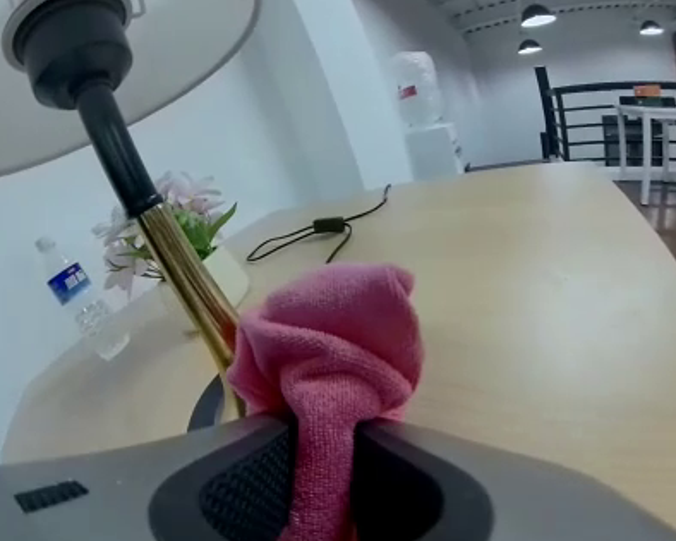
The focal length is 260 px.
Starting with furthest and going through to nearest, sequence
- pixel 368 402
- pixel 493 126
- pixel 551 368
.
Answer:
pixel 493 126 → pixel 551 368 → pixel 368 402

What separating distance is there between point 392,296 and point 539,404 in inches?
4.08

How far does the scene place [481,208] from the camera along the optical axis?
1.136 feet

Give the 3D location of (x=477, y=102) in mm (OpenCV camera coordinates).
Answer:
(2423, -2932, 3771)

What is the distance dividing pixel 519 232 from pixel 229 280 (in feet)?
1.191

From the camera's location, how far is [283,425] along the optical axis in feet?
0.268

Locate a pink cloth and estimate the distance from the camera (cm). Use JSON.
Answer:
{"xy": [326, 347], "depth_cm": 9.0}

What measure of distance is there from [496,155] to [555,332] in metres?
4.802

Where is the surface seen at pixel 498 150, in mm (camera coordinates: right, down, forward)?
(2672, -2024, 3745)

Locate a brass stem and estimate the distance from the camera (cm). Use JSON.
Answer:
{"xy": [156, 244], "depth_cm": 9.2}

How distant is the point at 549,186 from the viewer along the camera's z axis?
336mm

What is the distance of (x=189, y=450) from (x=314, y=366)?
0.049 metres

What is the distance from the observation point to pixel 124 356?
1.066 ft

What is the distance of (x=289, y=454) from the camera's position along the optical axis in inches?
3.12

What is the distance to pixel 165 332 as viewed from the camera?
0.347m

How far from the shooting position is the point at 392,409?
0.311 feet

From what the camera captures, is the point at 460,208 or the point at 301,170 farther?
the point at 301,170

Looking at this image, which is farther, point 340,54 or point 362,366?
point 340,54

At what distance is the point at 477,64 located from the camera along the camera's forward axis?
11.327 ft
